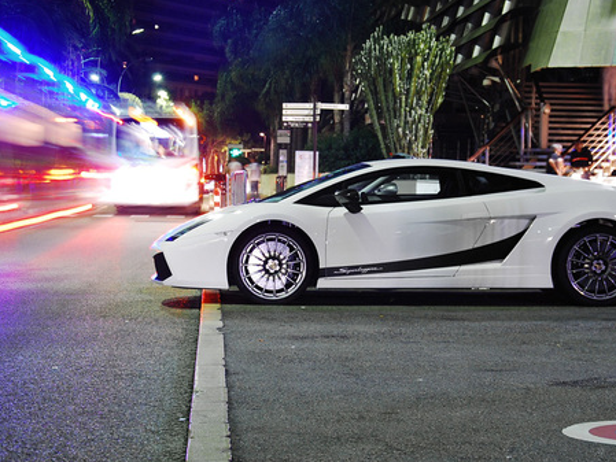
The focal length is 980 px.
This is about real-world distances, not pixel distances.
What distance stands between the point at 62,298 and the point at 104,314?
1.18 meters

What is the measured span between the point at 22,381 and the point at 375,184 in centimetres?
460

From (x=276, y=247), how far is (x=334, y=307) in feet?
2.58

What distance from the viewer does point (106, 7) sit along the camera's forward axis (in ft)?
127

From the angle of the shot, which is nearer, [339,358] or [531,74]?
[339,358]

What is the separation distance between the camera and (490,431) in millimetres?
4676

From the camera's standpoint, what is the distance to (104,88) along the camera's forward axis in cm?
6441

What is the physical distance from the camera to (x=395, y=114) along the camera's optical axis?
33.4m

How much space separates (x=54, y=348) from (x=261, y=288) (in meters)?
2.75

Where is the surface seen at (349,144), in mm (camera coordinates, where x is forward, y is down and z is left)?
(48822, -4300, -2049)

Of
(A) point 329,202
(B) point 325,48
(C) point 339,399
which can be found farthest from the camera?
(B) point 325,48

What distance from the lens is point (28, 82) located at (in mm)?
40057

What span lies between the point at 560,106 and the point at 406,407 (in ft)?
110

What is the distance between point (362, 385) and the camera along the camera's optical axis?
5.72m

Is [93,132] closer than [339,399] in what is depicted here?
No

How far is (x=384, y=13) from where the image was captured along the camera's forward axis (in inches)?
2048

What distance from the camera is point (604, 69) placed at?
3269 cm

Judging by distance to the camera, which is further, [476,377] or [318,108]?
[318,108]

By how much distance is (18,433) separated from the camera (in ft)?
15.1

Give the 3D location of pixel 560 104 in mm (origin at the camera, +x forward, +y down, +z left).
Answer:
(36978, -4773, -9546)

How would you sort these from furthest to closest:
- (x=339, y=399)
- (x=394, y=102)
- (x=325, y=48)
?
1. (x=325, y=48)
2. (x=394, y=102)
3. (x=339, y=399)

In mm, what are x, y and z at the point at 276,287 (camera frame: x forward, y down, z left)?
(9228, 528, 296)

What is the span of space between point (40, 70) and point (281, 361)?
34824mm
